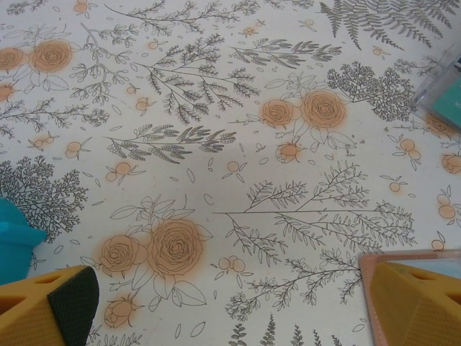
1. Which way should you move, and how far in each direction, so you point directly at the teal card at (447,104), in cm? No need to be exact. Reply in plain English.
Aiming the tool tip at the teal card at (447,104) without moving forward requires 18 cm right and 2 cm up.
2. What depth would a depth sensor at the camera report for the teal card at (447,104), in cm? No need to be exact. Reply in plain English.
The distance between the lens and the teal card at (447,104) is 24 cm.
